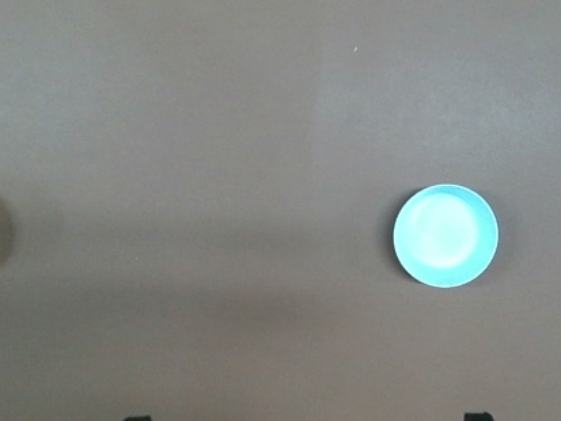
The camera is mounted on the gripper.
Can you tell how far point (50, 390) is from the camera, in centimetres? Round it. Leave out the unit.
71
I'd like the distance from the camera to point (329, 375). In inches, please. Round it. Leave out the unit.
26
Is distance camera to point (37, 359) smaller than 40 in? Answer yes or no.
Yes
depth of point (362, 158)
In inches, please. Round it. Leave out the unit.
25
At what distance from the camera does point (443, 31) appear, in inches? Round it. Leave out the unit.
24
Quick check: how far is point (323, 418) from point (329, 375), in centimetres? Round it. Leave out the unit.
6
